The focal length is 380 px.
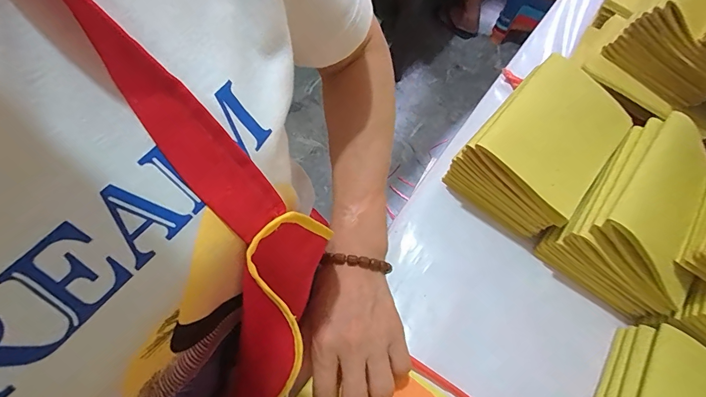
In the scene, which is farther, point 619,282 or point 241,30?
point 619,282

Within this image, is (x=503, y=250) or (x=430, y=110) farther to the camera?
(x=430, y=110)

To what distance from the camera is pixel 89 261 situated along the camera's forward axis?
131 mm

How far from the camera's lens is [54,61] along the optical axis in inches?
4.84

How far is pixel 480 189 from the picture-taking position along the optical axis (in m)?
0.423

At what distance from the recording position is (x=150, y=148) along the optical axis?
5.59 inches

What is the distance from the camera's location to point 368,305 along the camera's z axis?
0.944ft

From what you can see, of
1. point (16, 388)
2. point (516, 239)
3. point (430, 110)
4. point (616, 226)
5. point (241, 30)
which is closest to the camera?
point (16, 388)

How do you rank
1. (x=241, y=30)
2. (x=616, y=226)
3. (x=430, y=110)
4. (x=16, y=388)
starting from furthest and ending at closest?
(x=430, y=110) → (x=616, y=226) → (x=241, y=30) → (x=16, y=388)

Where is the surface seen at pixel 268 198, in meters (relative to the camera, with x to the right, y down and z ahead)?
(-0.038, 0.000, 0.167)

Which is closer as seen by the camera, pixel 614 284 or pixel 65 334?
pixel 65 334

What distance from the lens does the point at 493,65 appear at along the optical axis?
179.3cm

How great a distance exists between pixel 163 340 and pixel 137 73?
10.3 cm

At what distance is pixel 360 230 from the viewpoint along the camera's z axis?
1.014 feet

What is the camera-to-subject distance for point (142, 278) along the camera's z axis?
139 mm

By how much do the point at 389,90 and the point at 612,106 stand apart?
25.6cm

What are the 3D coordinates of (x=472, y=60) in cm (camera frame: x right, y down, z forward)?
(58.2, -67.3, 183.0)

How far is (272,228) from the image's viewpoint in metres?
0.170

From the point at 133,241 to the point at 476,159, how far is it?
33.1 centimetres

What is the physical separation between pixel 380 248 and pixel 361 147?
8.9 centimetres

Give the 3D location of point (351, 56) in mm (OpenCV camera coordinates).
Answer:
(-1, -124, 329)

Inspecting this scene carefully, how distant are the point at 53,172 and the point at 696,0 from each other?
0.677m
